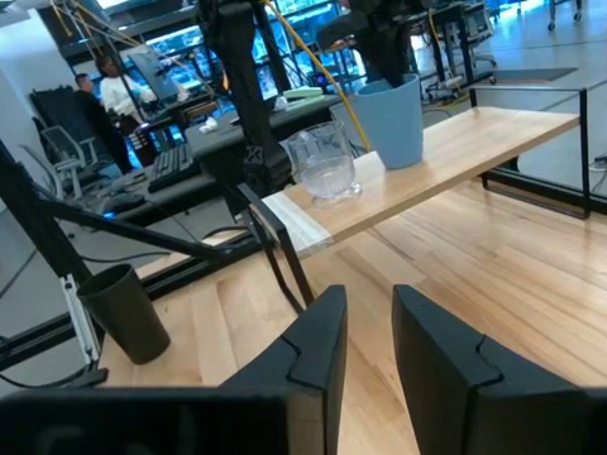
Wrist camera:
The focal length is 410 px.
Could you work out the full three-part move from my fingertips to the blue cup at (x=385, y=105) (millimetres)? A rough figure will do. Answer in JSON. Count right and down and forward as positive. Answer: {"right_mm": 46, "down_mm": -23, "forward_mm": 403}
